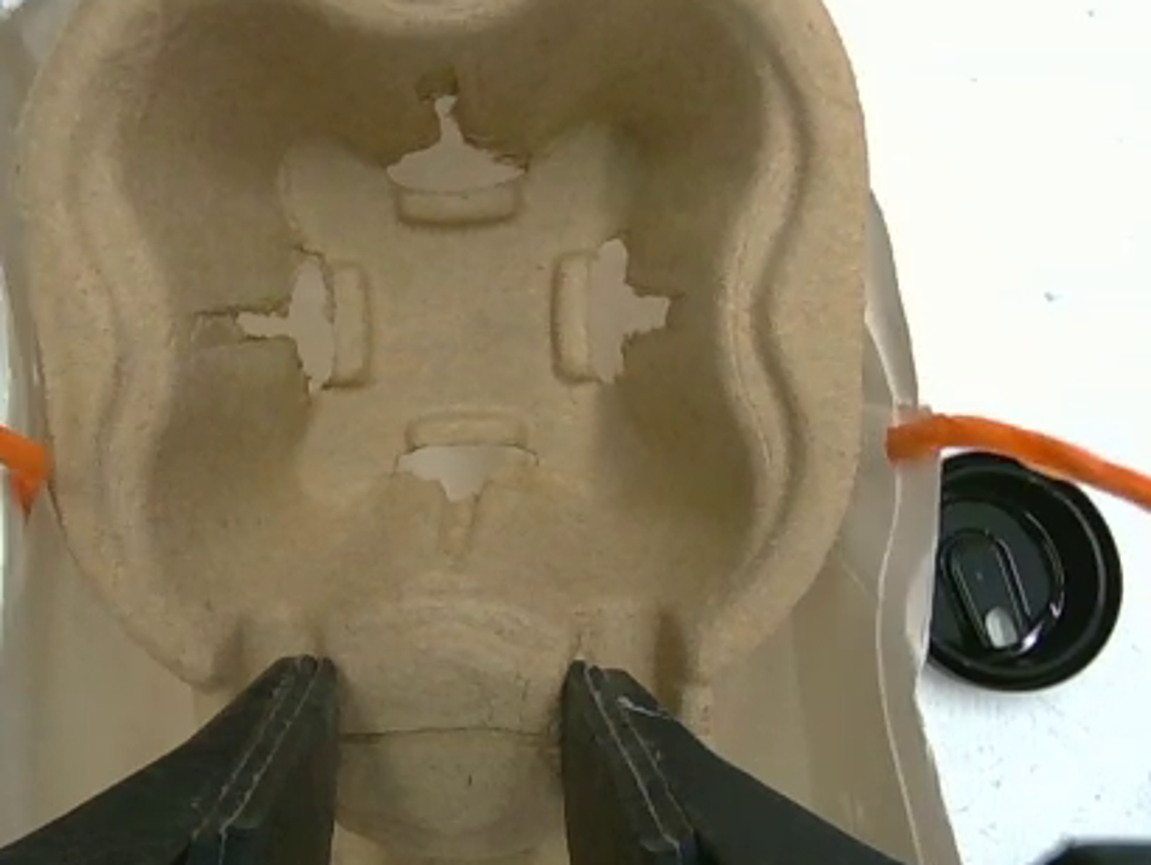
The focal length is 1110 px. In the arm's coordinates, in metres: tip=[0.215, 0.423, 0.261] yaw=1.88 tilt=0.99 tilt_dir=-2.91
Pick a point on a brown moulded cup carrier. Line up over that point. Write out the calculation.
Brown moulded cup carrier: pixel (447, 209)
Where the gripper would land: (433, 649)
Gap right in the image ≈ 0.004 m
Gap up in the image ≈ 0.068 m
Image right, in the arm's axes = (cos(yaw), sin(yaw)) = (cos(1.88), sin(1.88)) = (-0.304, 0.953)
Image up, in the arm's axes = (-sin(yaw), cos(yaw)) = (-0.953, -0.304)
Move = gap right × image right + gap up × image up = 0.004 × (-0.304, 0.953) + 0.068 × (-0.953, -0.304) = (-0.066, -0.017) m
New position = tip + move = (0.215, 0.423) + (-0.066, -0.017) = (0.149, 0.406) m
Distance to move = √((-0.066)² + (-0.017)²) = 0.068 m
Lined up before moving (within 0.02 m)? 0.068 ≥ 0.02, so no
